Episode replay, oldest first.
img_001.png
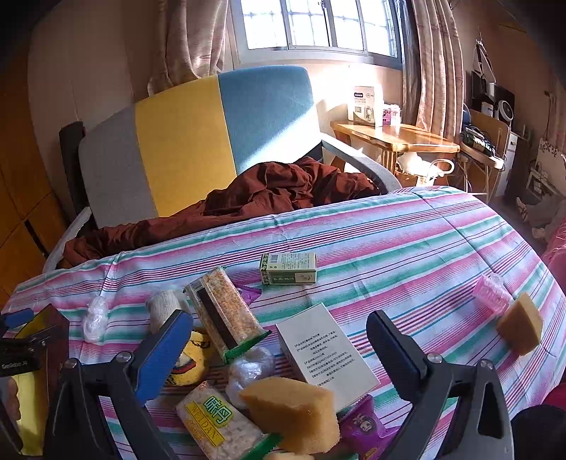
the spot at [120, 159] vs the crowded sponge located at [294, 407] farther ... spot at [120, 159]
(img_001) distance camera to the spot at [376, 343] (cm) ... 9.1
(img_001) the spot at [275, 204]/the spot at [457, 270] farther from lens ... spot at [275, 204]
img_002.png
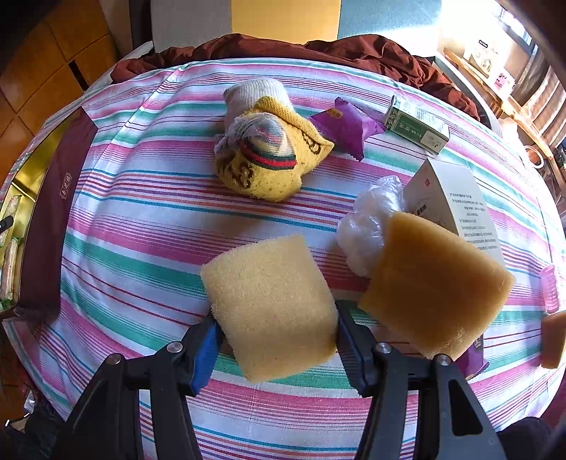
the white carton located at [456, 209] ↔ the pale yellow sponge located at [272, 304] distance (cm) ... 12.2
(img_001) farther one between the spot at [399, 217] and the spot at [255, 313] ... spot at [399, 217]
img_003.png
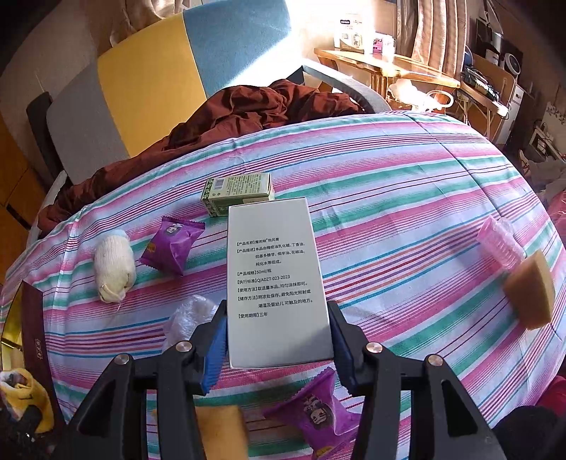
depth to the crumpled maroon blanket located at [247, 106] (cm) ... 42.7
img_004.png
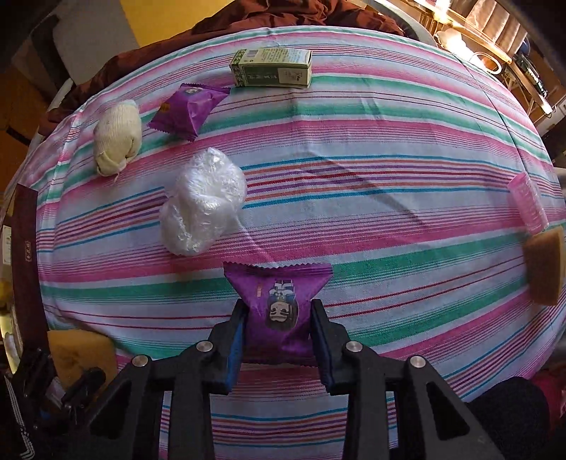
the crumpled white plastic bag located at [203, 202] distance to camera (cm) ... 11.7
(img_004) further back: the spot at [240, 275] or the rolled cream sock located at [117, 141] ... rolled cream sock located at [117, 141]
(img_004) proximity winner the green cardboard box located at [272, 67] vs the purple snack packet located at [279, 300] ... purple snack packet
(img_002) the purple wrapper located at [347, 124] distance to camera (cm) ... 15.1
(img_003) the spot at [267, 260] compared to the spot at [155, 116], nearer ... spot at [267, 260]
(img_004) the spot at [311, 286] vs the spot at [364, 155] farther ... spot at [364, 155]
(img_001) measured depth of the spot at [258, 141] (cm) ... 80.3
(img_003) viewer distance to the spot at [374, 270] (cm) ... 18.0
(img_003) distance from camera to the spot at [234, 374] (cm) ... 14.9
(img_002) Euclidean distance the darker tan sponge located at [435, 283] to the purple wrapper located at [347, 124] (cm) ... 13.9
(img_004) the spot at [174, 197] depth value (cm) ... 12.1
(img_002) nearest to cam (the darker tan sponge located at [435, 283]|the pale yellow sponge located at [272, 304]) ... darker tan sponge
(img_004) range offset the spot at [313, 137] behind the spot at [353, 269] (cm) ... 2.0
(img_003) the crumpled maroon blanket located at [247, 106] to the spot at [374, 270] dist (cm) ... 45.5
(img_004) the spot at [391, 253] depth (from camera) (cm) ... 13.4
